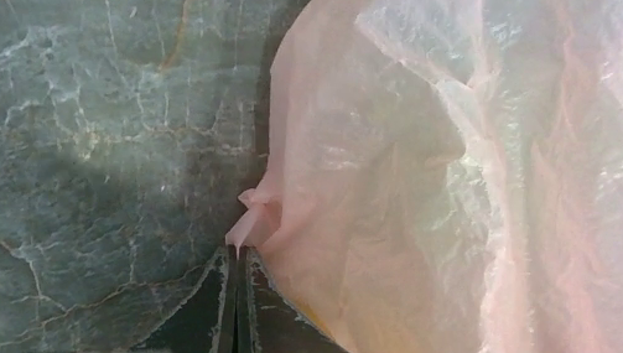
Does the point at <274, 219> appear closer to the camera than the point at <22, 69> in this picture?
Answer:
No.
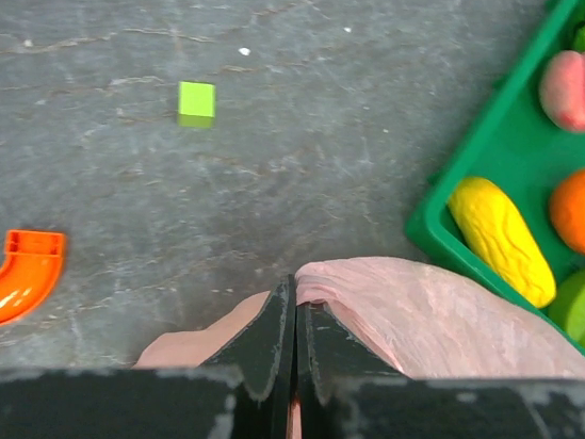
Does the point at <197, 149> appear closer to the camera than the point at <507, 119> in this picture?
Answer:
Yes.
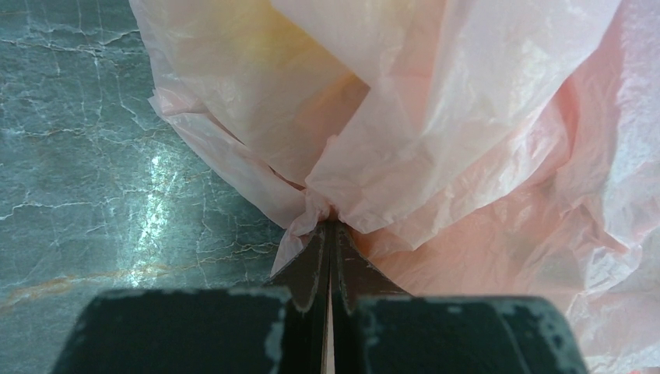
Does the point at <614, 216> appear closer to the camera than the point at <422, 163> in this picture?
Answer:
No.
